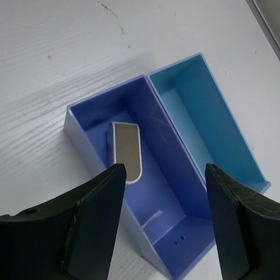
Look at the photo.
Q: How much left-right adjustment before the fingers are lined up with the beige-and-white eraser block @ 127,152? Measure in cm.
A: 3.8 left
Q: Distance the end effector must still advance to draw level with the beige-and-white eraser block @ 127,152? Measure in cm.
A: 4.9
